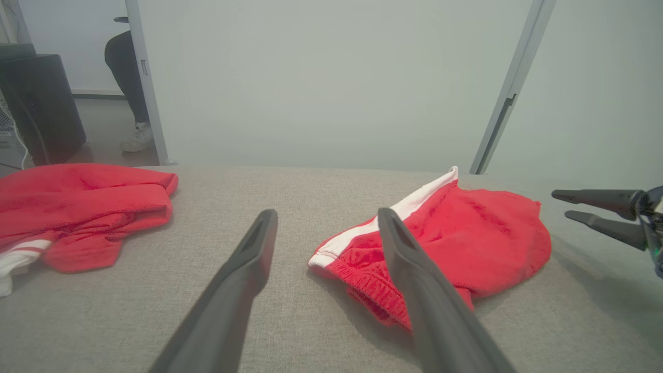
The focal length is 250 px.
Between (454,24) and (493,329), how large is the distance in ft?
2.316

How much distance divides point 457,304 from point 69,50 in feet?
10.650

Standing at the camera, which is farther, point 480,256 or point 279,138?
point 279,138

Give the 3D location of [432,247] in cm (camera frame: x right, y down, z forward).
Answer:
(8.3, 4.1, 20.7)

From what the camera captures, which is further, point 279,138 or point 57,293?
point 279,138

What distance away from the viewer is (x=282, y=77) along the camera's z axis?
25.41 inches

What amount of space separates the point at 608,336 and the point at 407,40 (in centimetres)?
67.1

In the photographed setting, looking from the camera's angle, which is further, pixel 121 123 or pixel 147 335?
pixel 121 123

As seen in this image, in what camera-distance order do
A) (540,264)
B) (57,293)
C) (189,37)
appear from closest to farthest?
1. (57,293)
2. (540,264)
3. (189,37)

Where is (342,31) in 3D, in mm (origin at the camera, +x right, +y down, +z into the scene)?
(28, -399, 607)

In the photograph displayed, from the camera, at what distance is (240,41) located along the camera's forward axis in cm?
59.4

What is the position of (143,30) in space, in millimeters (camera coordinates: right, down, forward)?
(-431, -382, 560)

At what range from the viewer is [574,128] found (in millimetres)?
801

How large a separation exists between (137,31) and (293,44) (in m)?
0.356

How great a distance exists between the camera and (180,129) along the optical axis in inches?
26.96

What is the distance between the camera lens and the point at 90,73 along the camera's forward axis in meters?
2.123

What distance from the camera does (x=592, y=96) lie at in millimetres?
748

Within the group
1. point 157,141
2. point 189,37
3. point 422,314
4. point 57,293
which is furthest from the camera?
point 157,141

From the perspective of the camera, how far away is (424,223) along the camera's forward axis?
0.283m

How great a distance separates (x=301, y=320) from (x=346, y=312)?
0.120 ft

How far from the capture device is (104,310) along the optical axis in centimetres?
18.8

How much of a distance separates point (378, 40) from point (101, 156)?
1502 mm

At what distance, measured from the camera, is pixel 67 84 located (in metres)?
1.195
